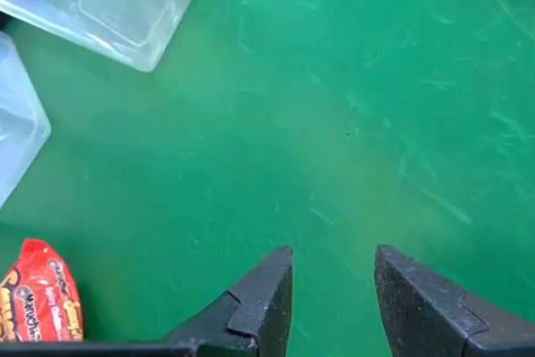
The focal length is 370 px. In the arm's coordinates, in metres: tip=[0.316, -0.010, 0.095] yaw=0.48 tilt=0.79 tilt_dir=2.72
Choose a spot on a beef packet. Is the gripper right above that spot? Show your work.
Beef packet: at (31, 312)
Spot straight below the gripper: (425, 276)
Error right in the image ≈ -0.289 m
Error up in the image ≈ -0.027 m
Image right, in the arm's axes = (cos(yaw), sin(yaw)) = (cos(0.48), sin(0.48)) = (0.887, 0.462)
Image up, in the arm's axes = (-sin(yaw), cos(yaw)) = (-0.462, 0.887)
Move = error right * image right + error up * image up = -0.289 * (0.887, 0.462) + (-0.027) * (-0.462, 0.887) = (-0.244, -0.157) m
Target = tip + move = (0.316, -0.010) + (-0.244, -0.157) = (0.072, -0.167) m
Distance to move = sqrt((-0.244)^2 + (-0.157)^2) = 0.290 m
Lined up (within 0.02 m)? 0.290 >= 0.02, so no
